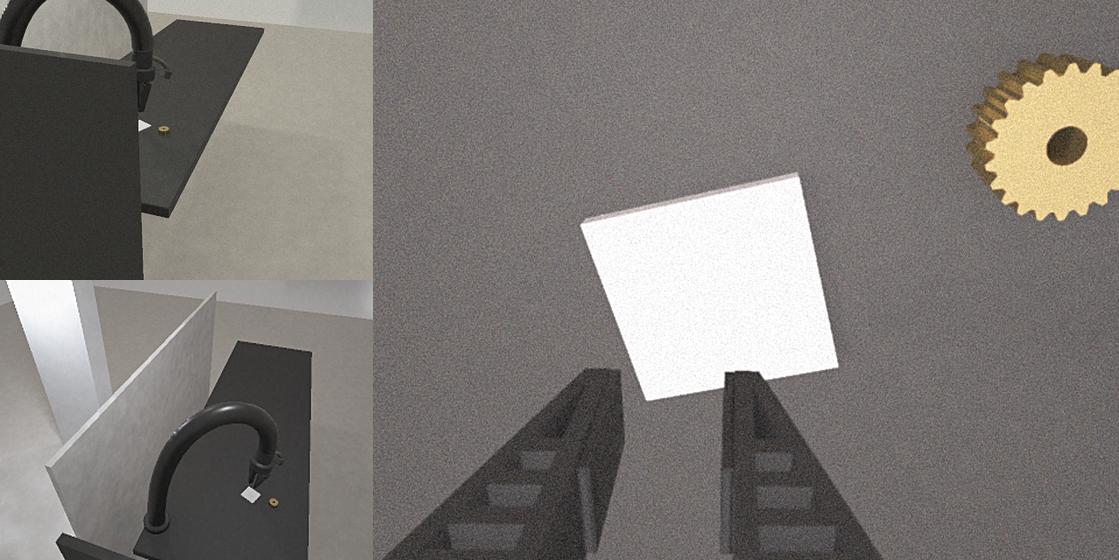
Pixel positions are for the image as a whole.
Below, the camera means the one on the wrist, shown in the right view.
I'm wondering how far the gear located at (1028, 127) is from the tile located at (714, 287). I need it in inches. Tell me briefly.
It's about 3.1 inches.
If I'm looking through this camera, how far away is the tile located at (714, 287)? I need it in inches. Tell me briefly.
6.3 inches.
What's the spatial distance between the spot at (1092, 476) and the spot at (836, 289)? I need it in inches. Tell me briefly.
~3.9 inches
